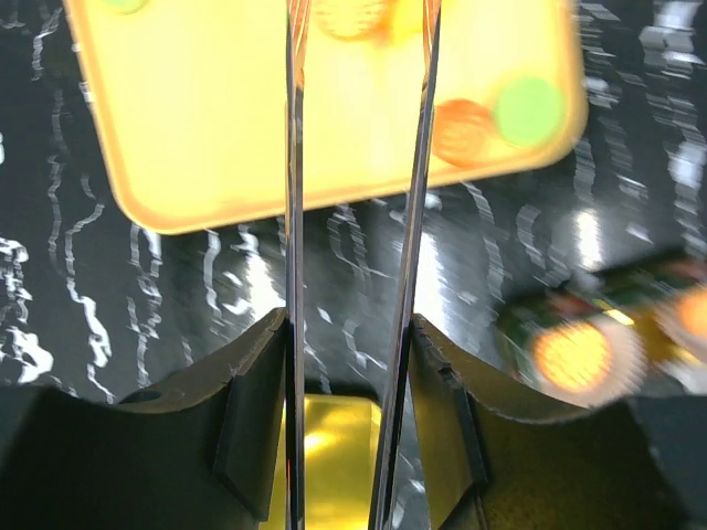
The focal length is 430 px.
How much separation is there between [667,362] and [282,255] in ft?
0.868

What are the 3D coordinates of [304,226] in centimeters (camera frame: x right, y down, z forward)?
(-3.5, -2.9, 29.8)

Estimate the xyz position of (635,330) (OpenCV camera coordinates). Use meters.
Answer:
(0.179, 0.039, 0.272)

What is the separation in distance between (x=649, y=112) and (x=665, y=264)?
0.103m

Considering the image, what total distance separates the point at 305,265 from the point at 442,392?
0.216m

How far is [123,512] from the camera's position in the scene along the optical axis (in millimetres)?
49

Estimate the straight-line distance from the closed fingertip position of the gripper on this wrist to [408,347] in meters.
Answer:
0.023

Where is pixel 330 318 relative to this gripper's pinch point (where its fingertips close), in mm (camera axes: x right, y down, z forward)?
(-15, 16, 157)

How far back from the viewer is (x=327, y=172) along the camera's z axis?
28.9 centimetres

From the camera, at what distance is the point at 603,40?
0.903 ft

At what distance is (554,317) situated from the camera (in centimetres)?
26.7

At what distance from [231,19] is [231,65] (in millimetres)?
29

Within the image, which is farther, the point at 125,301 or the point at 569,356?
the point at 125,301

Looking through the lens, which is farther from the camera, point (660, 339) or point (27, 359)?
point (27, 359)

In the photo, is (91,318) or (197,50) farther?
(91,318)

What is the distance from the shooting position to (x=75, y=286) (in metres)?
0.308

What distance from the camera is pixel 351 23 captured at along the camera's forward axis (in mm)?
262

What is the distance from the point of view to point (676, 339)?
0.271 meters

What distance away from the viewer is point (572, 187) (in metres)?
0.289

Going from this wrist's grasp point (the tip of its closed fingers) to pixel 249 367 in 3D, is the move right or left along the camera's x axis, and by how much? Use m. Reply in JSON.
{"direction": "left", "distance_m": 0.021}

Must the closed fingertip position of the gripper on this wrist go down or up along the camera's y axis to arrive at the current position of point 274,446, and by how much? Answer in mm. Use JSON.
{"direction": "down", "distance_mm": 31}

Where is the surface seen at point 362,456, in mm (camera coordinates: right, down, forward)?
(6, 139, 318)

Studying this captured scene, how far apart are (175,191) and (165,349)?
0.376 feet

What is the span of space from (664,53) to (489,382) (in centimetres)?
30.3

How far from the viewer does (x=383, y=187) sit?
0.284 m
